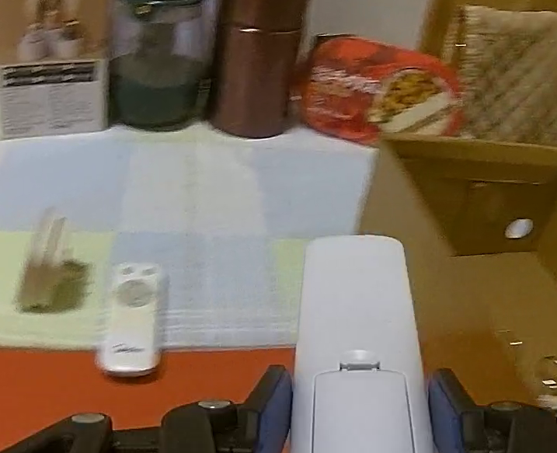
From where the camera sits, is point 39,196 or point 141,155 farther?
point 141,155

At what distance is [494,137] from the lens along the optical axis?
32.24 inches

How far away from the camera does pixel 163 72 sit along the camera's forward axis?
654 millimetres

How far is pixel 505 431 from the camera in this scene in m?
0.096

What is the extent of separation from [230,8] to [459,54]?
330 millimetres

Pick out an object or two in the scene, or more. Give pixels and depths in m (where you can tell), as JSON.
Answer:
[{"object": "long white remote", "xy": [358, 358], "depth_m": 0.142}, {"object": "brown canister", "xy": [259, 53], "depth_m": 0.657}, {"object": "green glass jar", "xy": [156, 55]}, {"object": "small white remote", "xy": [131, 318], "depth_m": 0.426}, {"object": "white plug adapter", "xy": [43, 257], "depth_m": 0.405}, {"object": "checked cloth", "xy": [192, 188], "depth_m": 0.603}]

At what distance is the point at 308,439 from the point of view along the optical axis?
12.4 centimetres

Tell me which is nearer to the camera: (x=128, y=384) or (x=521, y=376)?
(x=521, y=376)

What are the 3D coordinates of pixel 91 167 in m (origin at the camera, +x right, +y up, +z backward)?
(-0.204, 0.064, -0.607)

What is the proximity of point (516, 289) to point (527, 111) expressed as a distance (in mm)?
397

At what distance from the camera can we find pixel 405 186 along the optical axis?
41.1 centimetres

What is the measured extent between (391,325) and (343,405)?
0.109 feet

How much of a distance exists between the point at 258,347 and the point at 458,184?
0.764 feet

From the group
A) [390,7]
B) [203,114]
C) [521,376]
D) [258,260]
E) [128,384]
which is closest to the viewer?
[521,376]

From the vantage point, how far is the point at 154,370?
1.299ft

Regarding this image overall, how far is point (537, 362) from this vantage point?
1.487 ft

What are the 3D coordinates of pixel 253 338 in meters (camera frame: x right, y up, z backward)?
(-0.020, -0.086, -0.446)

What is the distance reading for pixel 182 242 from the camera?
0.531 meters
